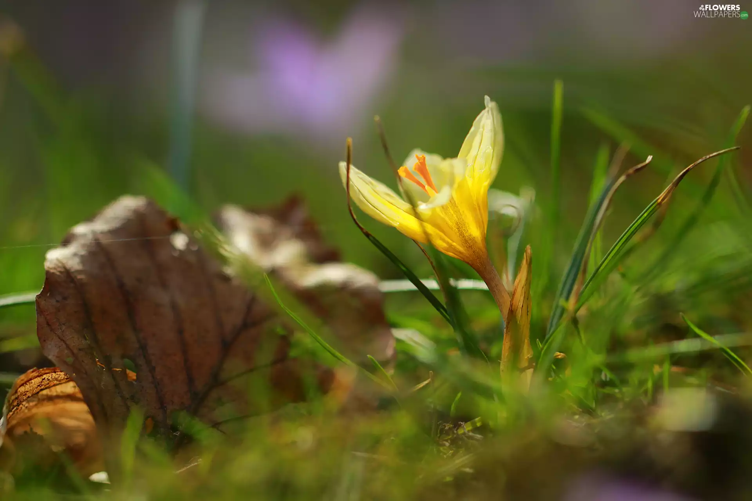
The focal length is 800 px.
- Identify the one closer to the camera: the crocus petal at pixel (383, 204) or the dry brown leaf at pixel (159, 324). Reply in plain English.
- Measured from the camera, the closer of the crocus petal at pixel (383, 204) and the dry brown leaf at pixel (159, 324) is the crocus petal.
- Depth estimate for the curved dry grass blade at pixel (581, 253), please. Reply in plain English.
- The curved dry grass blade at pixel (581, 253) appears at a camera distance of 16.5 centimetres.
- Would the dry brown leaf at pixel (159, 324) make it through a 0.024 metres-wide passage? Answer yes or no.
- no
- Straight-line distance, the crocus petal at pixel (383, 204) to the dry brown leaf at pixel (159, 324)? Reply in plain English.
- distance from the crocus petal at pixel (383, 204) to the dry brown leaf at pixel (159, 324) is roughly 6.1 centimetres
